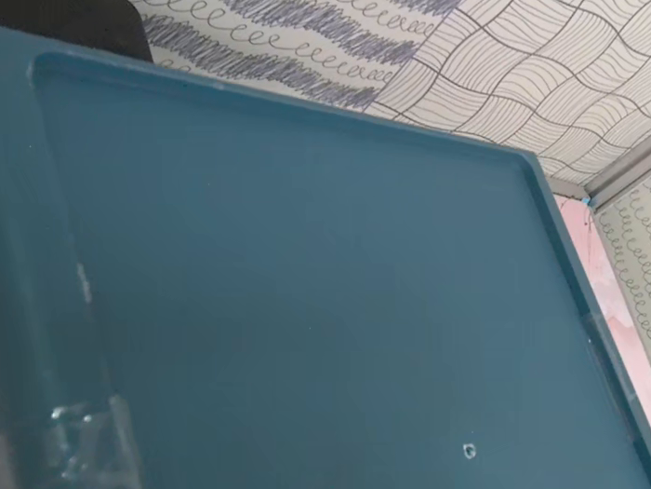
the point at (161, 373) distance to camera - 131 millimeters
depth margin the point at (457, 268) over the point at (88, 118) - 39 millimeters
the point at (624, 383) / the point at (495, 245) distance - 67 millimeters
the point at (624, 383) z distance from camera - 203 millimeters
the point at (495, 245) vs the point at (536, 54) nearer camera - the point at (495, 245)
